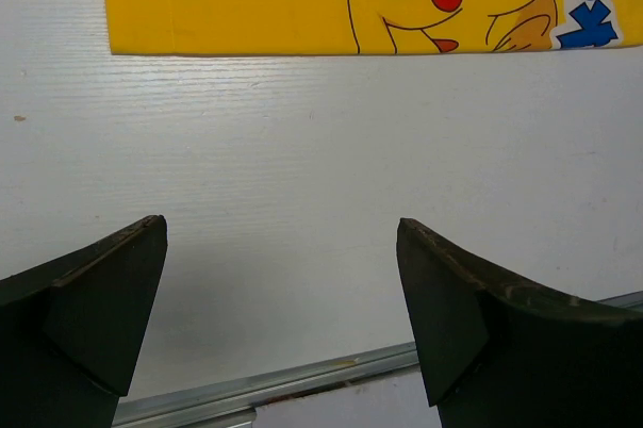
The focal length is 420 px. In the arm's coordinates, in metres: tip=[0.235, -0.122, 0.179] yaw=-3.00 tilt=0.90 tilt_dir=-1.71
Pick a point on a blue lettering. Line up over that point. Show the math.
Blue lettering: at (596, 33)
Spot straight below the gripper: (213, 195)
Error right in the image ≈ 0.365 m
Error up in the image ≈ 0.151 m
Image right, in the arm's axes = (cos(yaw), sin(yaw)) = (cos(-3.00), sin(-3.00)) = (-0.990, -0.141)
Image up, in the arm's axes = (-sin(yaw), cos(yaw)) = (0.141, -0.990)
Move = error right · image right + error up · image up = 0.365 · (-0.990, -0.141) + 0.151 · (0.141, -0.990) = (-0.340, -0.201) m
Goal = tip + move = (0.235, -0.122) + (-0.340, -0.201) = (-0.105, -0.323) m
Distance to move = √((-0.340)² + (-0.201)²) = 0.395 m
Lined up to begin with (within 0.02 m)? 0.395 ≥ 0.02, so no
